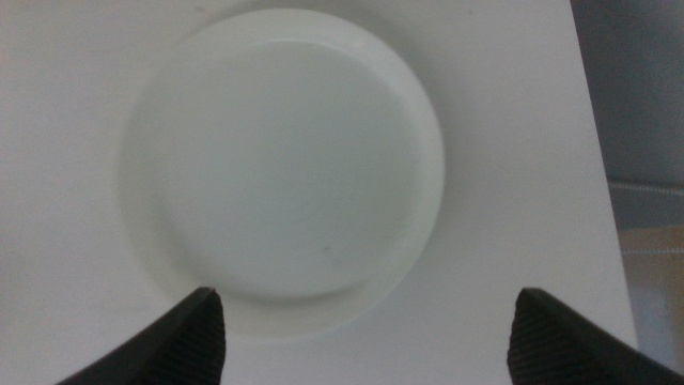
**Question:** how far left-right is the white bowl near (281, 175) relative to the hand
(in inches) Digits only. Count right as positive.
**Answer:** -1.7

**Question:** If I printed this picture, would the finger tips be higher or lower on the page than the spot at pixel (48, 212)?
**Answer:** lower

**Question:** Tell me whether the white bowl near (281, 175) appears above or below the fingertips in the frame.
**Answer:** above

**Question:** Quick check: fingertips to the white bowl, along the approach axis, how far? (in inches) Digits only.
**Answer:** 6.8

